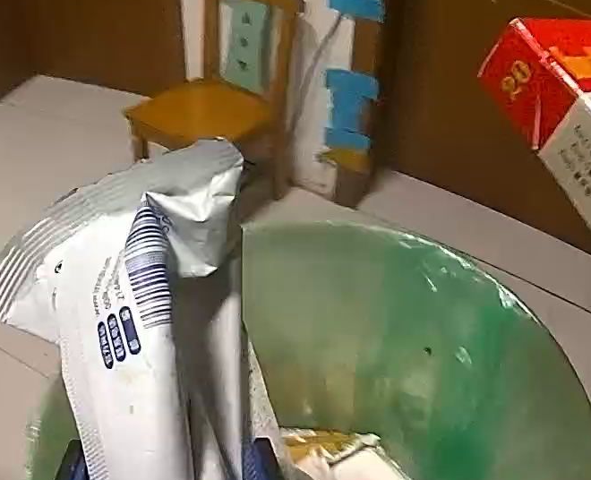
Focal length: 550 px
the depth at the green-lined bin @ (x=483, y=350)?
0.26 m
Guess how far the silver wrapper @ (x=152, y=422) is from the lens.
0.09 m
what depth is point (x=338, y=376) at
0.31 m
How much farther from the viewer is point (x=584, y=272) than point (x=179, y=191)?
1.17 m
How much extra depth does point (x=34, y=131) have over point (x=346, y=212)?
0.21 m
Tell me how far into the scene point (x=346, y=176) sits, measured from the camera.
1.27 m
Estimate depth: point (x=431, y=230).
1.30 m
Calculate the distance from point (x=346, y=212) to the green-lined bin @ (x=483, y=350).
1.06 m
